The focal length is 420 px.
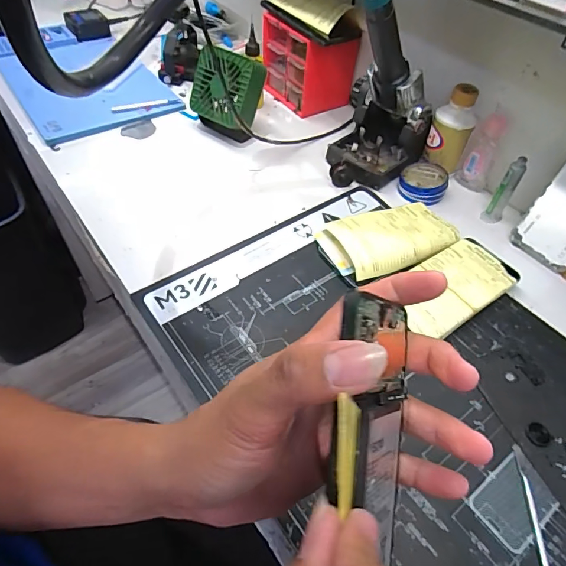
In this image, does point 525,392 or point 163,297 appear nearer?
point 525,392

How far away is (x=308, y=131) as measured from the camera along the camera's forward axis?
0.65 m

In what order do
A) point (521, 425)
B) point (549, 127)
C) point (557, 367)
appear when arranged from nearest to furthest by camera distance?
point (521, 425) → point (557, 367) → point (549, 127)

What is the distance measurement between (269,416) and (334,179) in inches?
17.70

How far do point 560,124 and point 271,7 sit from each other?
1.414ft

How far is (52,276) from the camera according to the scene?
4.388 feet

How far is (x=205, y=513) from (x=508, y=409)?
29.1cm

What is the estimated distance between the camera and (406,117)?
550 mm

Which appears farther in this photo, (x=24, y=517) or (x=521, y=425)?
(x=521, y=425)

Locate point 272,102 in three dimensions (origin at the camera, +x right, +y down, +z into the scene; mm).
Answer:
(-18, -303, 705)

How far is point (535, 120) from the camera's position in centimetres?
49.7

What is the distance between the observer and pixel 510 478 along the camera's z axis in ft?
1.11

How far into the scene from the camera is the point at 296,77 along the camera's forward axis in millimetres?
658

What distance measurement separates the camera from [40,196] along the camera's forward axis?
3.409 feet

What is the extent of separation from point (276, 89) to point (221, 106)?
0.496 ft

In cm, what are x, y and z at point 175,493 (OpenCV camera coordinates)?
(-5.2, 10.2, 20.4)

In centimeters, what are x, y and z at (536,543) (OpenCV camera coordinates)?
(18.7, 19.3, 31.0)

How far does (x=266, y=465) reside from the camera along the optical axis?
0.601ft

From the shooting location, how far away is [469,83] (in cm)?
53.0

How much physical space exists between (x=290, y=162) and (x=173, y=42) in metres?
0.31

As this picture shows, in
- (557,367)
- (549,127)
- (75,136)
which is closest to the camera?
(557,367)

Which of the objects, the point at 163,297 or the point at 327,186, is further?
the point at 327,186

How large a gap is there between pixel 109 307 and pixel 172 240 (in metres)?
0.78
